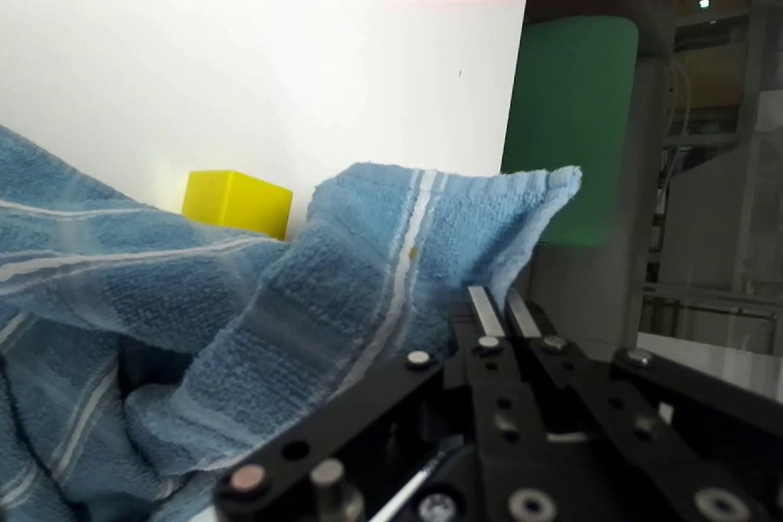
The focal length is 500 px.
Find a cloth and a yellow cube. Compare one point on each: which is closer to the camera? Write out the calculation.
Cloth: pixel (315, 311), depth ≈ 17.0 cm
Yellow cube: pixel (235, 203), depth ≈ 29.5 cm
Compare the depths: 17.0 < 29.5
Answer: cloth
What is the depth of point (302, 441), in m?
0.092
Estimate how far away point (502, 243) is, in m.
0.171
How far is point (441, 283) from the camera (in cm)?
17.1
